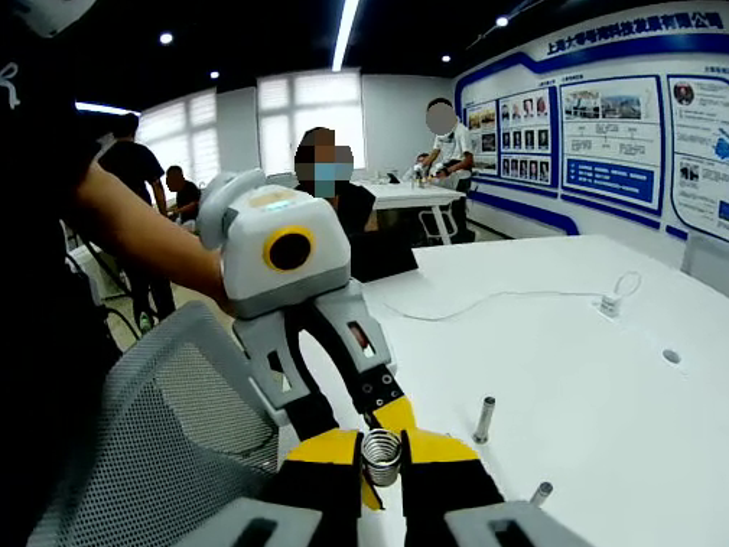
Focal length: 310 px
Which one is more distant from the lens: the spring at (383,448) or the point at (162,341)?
The point at (162,341), it's more distant.
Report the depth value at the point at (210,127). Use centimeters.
Around 392.3 cm.
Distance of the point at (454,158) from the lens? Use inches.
I'd estimate 100.7 in.
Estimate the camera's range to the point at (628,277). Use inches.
The point at (628,277) sits about 23.2 in away.
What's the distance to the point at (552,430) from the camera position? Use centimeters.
The depth is 25.1 cm.
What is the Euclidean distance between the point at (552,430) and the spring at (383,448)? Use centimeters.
I get 26.4 cm.
